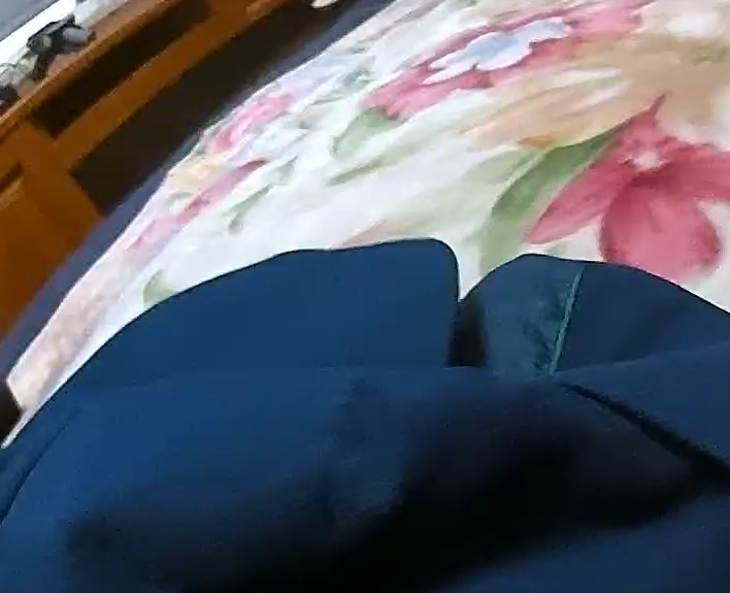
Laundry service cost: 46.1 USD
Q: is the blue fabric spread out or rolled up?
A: It's spread out.
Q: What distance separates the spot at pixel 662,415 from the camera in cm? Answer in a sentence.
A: The depth is 9.8 centimetres.
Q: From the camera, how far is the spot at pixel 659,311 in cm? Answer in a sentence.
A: I'd estimate 13.7 centimetres.
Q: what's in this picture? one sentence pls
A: A dark blue piece of clothing lies on a floral-patterned bedspread, with orange-brown wooden furniture off to the upper left.
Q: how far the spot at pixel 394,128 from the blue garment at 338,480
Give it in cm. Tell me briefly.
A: approx 31.1 centimetres
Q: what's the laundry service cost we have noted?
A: The laundry service cost is 46.1 USD.
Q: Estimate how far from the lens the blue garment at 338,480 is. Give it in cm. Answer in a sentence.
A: It's 10.0 centimetres away.
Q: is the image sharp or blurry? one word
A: Blurry
